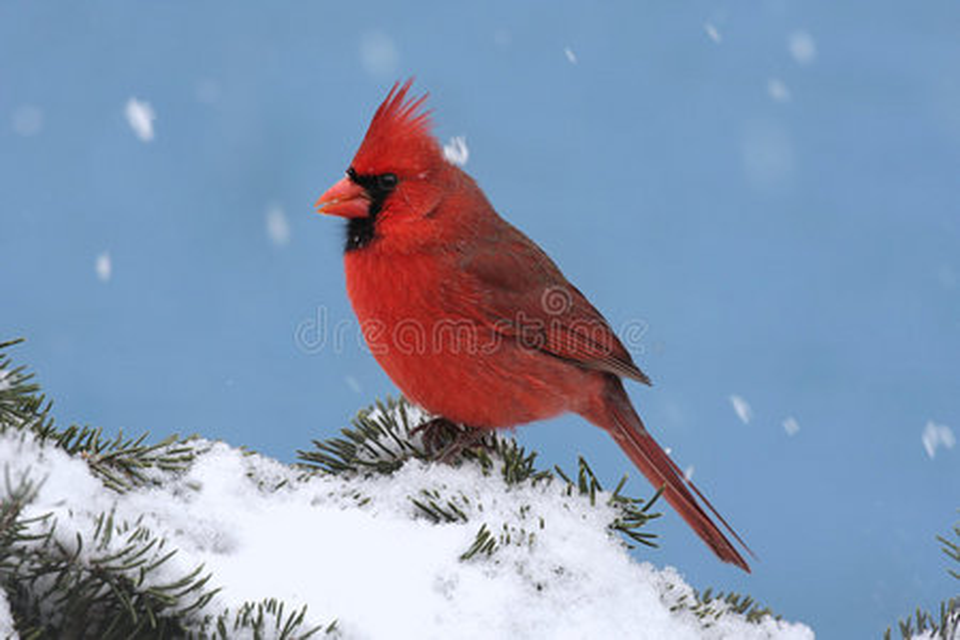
(1) Farther one, the surface at <598, 344> or the surface at <338, 519>?
Solution: the surface at <598, 344>
(2) camera to the red cardinal bird distance pls
Solution: 56.3 centimetres
(3) Is the surface at <500, 391> more than 30 centimetres from where the picture was taken? Answer yes or no.
Solution: yes
(4) Please report the distance between the lens and the surface at <374, 173>.
Solution: 56.8 centimetres
